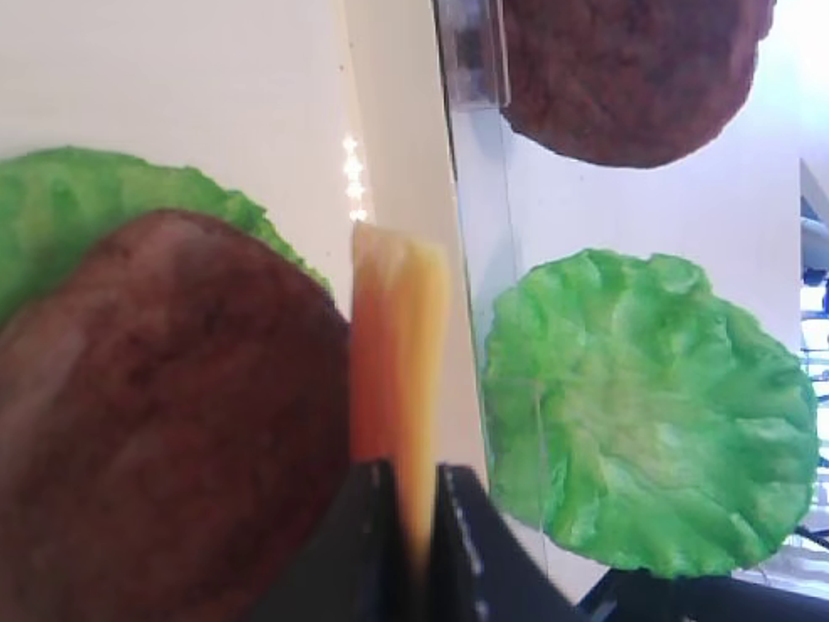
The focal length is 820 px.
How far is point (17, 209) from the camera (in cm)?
14.2
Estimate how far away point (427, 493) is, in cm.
10.0
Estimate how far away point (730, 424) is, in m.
0.26
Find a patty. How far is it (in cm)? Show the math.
Location: (633, 37)
Opposite edges: (506, 54), (755, 54)
Size in the image = 755 - 506 = 249 px
Real size ~ 7.4 cm
Distance from the camera = focal length * real size / size in the image = 820 * 7.4 / 249 = 24.4 cm
